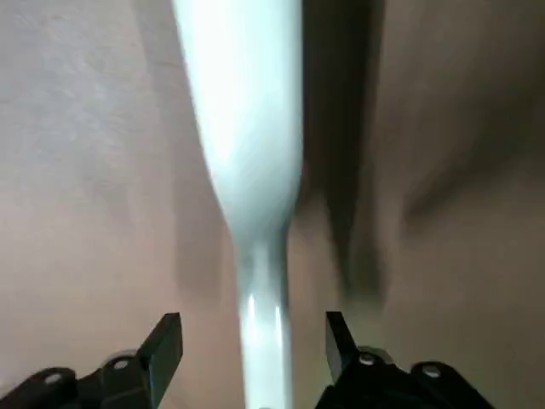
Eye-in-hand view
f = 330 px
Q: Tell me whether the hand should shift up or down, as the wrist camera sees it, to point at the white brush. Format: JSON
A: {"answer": "up"}
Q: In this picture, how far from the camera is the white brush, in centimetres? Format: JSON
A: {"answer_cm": 9.4}
